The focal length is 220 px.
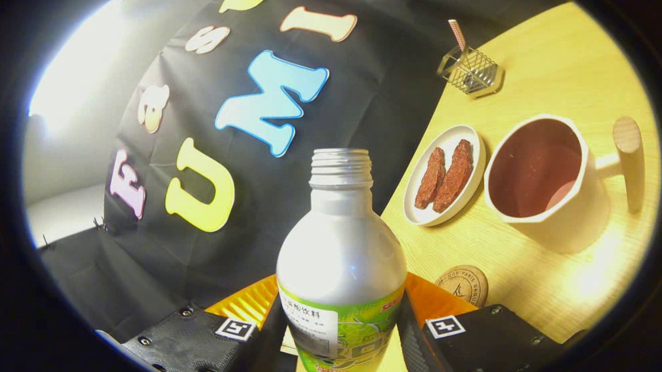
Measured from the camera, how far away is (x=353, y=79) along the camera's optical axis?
1.885 ft

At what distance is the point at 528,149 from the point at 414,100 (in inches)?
21.66

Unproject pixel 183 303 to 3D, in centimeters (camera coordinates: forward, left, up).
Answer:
(66.4, 66.5, -59.6)

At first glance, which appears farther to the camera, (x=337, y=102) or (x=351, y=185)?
(x=337, y=102)

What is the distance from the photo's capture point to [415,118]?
1.902 feet

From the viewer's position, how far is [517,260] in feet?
0.428

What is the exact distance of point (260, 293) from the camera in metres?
0.104

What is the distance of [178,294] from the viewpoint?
2.246 feet

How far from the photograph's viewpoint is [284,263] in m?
0.094

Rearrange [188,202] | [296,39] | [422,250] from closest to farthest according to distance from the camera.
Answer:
1. [422,250]
2. [296,39]
3. [188,202]

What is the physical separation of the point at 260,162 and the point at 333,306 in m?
0.589

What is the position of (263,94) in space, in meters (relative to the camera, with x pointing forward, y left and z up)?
(0.590, 0.208, 0.318)

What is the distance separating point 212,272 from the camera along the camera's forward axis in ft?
2.181

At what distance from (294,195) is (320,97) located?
33.2 centimetres

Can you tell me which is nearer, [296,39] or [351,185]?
[351,185]

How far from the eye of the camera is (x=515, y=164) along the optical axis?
0.376 ft

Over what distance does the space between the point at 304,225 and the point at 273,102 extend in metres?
0.601
